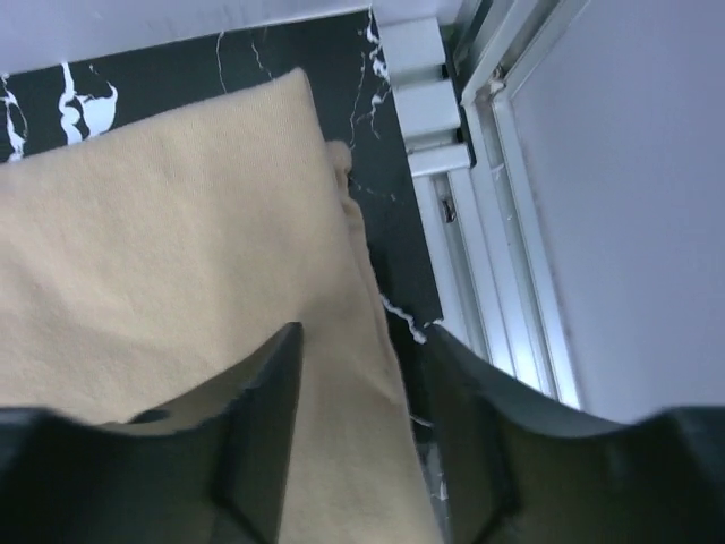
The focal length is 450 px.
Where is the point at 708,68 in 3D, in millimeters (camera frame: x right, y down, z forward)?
(81, -50, 104)

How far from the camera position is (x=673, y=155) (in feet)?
0.387

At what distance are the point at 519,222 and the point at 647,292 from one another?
5.7 cm

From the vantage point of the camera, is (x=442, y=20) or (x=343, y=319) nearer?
(x=343, y=319)

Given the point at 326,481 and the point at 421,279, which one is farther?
the point at 421,279

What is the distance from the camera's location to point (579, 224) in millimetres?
160

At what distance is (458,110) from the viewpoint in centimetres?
18.4

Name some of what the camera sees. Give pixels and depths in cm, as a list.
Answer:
- flat folded tan shirt (170, 238): 15.7 cm

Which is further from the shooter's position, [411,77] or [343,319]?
[411,77]

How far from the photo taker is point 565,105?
0.154m

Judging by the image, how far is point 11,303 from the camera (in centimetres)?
15.6

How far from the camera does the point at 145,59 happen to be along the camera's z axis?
6.92 inches

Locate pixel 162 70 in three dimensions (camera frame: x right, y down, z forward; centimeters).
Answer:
(-8.2, -8.3, 17.6)

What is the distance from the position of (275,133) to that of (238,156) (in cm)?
1.5

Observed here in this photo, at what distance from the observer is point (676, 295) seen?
127 mm

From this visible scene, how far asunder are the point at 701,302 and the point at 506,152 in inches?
3.63

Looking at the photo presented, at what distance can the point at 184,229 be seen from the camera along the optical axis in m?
0.156

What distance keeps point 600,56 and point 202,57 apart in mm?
146
